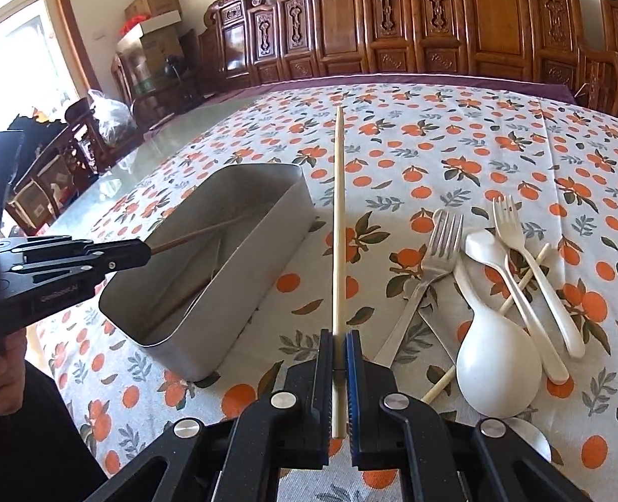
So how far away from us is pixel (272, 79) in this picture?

59.4 inches

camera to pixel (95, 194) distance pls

26.1 inches

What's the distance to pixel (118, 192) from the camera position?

23.0 inches

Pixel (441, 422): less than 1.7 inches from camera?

No

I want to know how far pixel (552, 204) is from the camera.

9.2 inches

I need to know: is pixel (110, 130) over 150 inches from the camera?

No

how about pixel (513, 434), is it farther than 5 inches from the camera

No

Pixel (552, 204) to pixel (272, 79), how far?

63.8 inches

